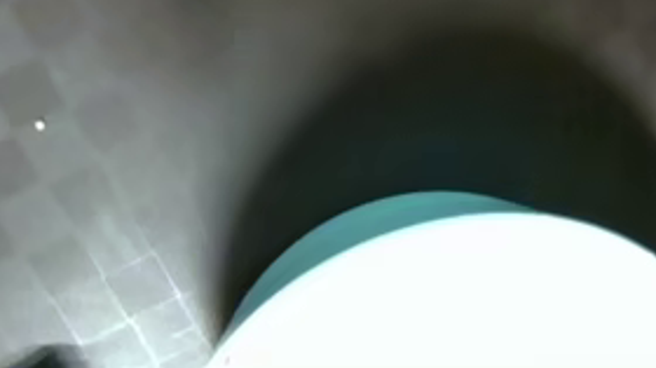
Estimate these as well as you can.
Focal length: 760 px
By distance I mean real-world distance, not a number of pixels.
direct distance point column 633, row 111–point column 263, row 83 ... 0.091 meters
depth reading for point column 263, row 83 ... 0.170 meters
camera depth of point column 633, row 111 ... 0.182 meters
